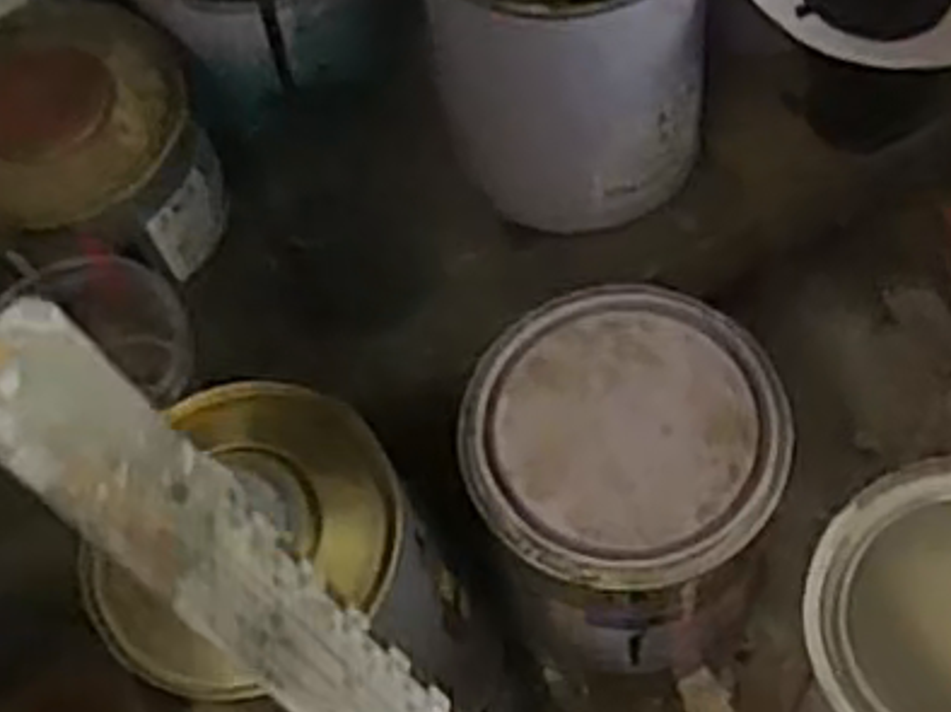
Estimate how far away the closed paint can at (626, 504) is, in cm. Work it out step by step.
Edges: (626, 285), (626, 677)
True span ≈ 14.5 cm
Span in pixels = 677 − 285 = 392 px
Focal length ≈ 1470 px
Depth = focal length × true span / span in pixels = 1470 × 14.5 / 392 = 54.4 cm
